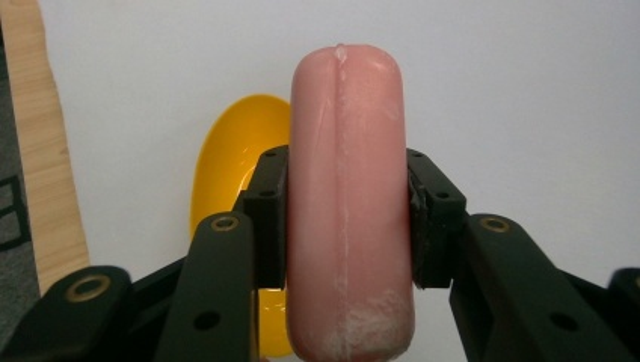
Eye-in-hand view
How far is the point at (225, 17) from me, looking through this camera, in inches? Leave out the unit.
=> 10.7
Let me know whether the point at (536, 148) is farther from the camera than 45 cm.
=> No.
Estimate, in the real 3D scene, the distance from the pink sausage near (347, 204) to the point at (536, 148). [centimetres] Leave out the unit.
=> 23.0
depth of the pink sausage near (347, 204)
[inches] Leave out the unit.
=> 2.8
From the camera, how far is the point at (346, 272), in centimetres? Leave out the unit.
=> 6.8
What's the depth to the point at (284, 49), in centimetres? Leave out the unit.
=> 26.2
